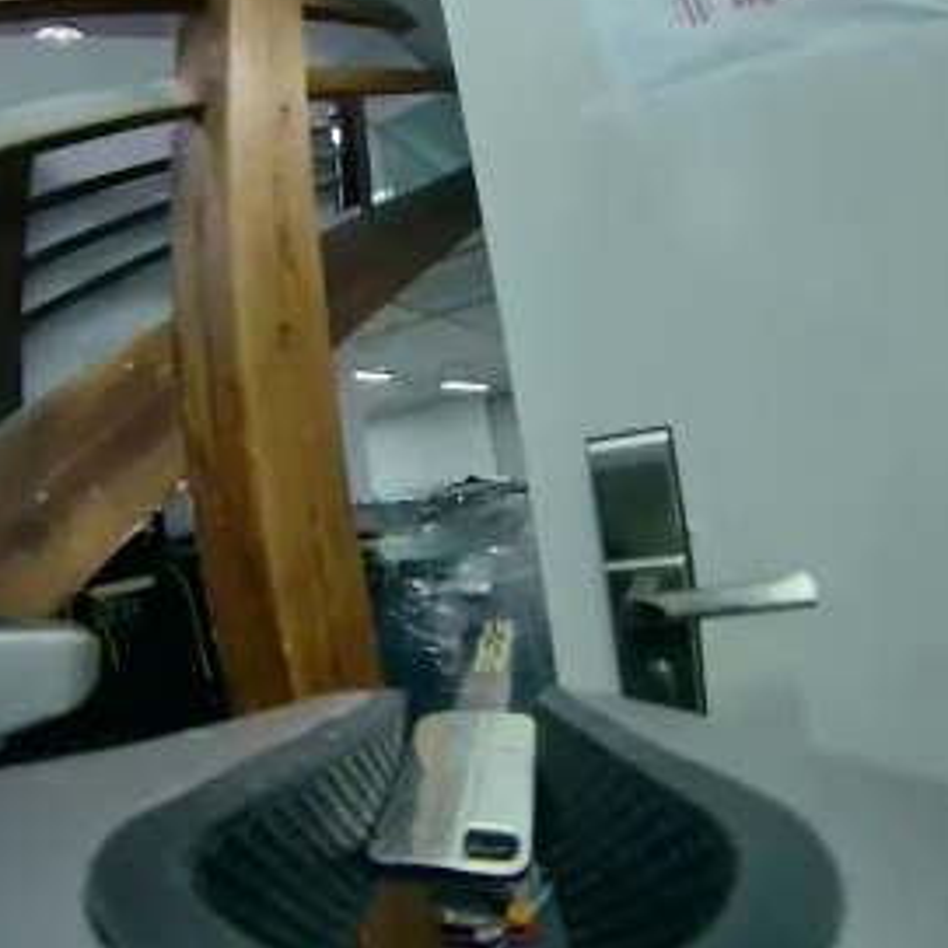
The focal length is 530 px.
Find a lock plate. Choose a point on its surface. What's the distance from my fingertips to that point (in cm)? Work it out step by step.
Where the fingertips would meet: pixel (440, 668), depth ≈ 10.7 cm
Lock plate: pixel (638, 536), depth ≈ 39.4 cm
Forward = object depth - fingertip depth = 39.4 - 10.7 = 28.7 cm
Right of the fingertips ≈ 13.5 cm
Down from the fingertips ≈ 3.8 cm
Total distance = √(forward² + right² + down²) = √(28.7² + 13.5² + 3.8²) = 31.9 cm
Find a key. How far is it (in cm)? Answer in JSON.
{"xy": [470, 792], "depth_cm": 8.9}
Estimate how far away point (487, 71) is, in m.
0.46
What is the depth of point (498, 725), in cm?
10.2
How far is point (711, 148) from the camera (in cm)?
36.7
